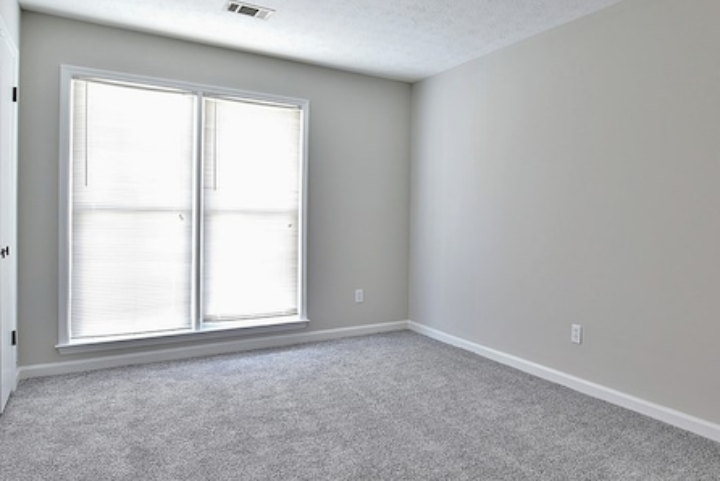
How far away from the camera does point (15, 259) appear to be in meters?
3.82

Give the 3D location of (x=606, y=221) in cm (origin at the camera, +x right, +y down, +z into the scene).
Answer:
(159, -12, 329)

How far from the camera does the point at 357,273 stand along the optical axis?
17.1 ft

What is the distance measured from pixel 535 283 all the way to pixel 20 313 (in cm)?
366

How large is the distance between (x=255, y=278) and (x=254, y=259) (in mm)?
172

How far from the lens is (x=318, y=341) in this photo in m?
5.02

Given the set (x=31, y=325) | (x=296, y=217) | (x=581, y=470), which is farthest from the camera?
(x=296, y=217)

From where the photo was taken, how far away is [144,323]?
4.41 metres

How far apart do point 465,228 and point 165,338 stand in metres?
2.61

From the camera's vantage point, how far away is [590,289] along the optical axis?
11.2ft

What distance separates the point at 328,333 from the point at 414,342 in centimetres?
81

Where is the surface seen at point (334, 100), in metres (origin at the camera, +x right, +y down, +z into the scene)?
(-0.22, -1.32, 5.01)

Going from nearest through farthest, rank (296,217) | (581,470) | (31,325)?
1. (581,470)
2. (31,325)
3. (296,217)

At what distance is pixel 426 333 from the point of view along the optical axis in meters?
5.19

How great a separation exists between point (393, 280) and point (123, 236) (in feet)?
8.04

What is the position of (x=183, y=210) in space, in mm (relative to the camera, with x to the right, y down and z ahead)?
(-1413, -249, 4489)

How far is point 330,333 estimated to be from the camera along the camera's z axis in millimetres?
5097

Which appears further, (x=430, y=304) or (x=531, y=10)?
(x=430, y=304)

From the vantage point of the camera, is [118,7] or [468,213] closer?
[118,7]

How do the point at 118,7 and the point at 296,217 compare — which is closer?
the point at 118,7

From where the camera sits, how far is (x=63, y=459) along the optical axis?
9.03ft

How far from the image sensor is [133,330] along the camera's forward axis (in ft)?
14.4

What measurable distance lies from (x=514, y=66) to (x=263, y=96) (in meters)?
2.14
